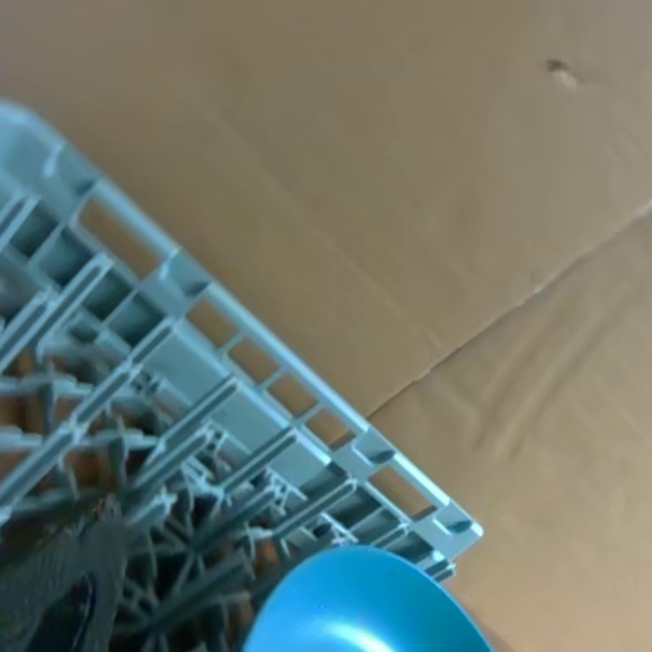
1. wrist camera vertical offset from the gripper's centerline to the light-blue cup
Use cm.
down by 19.1
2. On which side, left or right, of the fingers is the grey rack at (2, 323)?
left
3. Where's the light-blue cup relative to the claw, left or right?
left
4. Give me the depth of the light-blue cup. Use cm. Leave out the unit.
30.7
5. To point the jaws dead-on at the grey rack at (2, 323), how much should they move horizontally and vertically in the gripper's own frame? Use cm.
left by 24.9, down by 7.6
